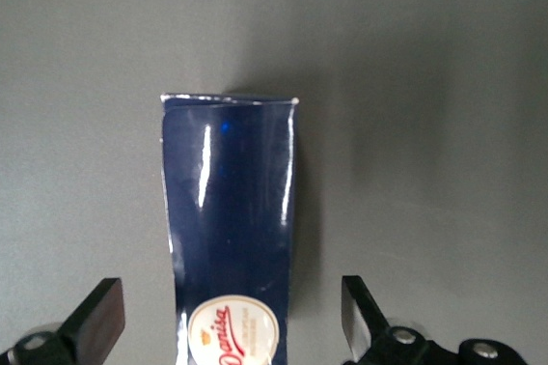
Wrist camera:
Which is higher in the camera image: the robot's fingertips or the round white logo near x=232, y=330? The robot's fingertips.
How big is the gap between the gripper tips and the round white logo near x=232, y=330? About 47 millimeters.
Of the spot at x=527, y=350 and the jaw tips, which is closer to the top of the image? The jaw tips.
